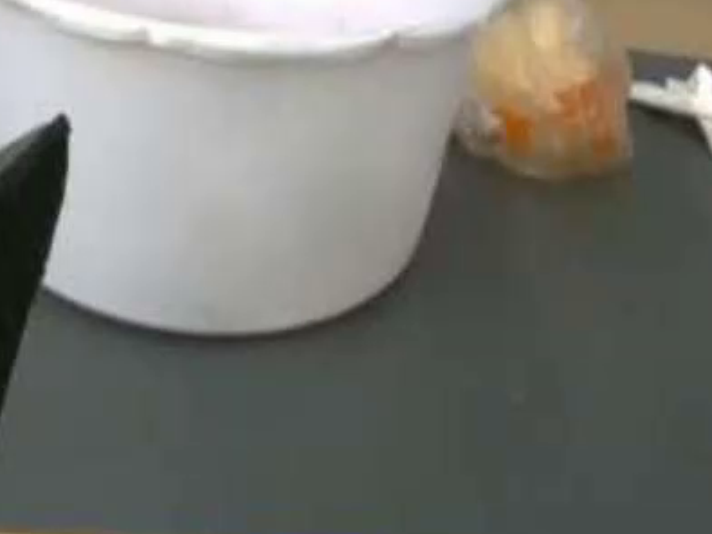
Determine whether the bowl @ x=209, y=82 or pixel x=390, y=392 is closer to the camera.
the bowl @ x=209, y=82

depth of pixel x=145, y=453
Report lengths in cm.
26.8 centimetres

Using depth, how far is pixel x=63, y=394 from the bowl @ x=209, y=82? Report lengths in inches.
3.6 inches

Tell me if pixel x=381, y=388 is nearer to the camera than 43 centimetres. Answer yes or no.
yes

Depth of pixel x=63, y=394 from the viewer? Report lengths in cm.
27.9 centimetres

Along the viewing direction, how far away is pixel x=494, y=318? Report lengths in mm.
346 millimetres

